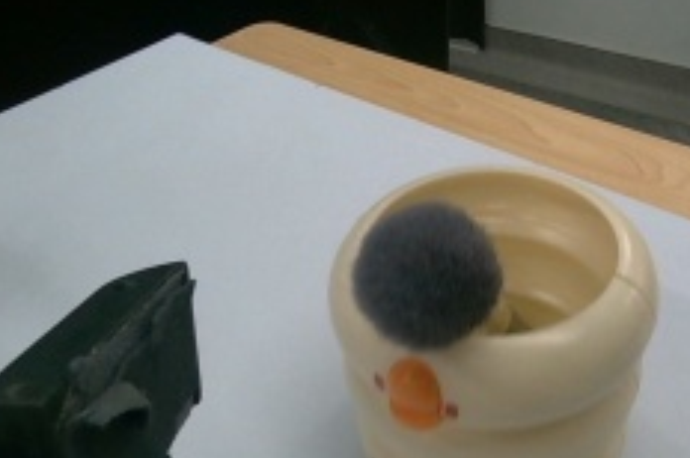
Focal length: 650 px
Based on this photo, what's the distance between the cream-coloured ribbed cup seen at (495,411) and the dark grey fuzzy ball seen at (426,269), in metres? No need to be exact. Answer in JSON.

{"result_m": 0.05}

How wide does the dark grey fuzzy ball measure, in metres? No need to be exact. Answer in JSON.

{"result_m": 0.03}

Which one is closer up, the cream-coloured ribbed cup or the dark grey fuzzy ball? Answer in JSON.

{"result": "dark grey fuzzy ball"}

